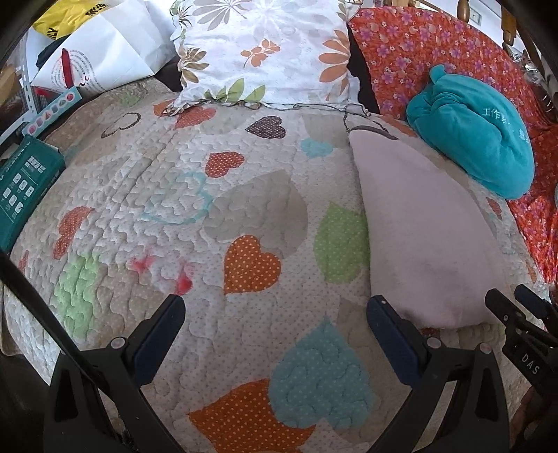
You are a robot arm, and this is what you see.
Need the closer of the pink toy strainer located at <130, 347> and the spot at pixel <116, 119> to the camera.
I'd need a view that shows the pink toy strainer, and this one doesn't.
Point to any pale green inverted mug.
I don't see the pale green inverted mug anywhere in the frame.
the depth at the spot at pixel <259, 78> in centimeters? A rough figure will do.
Somewhere near 35 cm.
Check whether the distance from the camera to the floral pillow located at <265, 52> is below 20 cm.
no
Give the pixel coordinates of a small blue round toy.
I can't see the small blue round toy here.
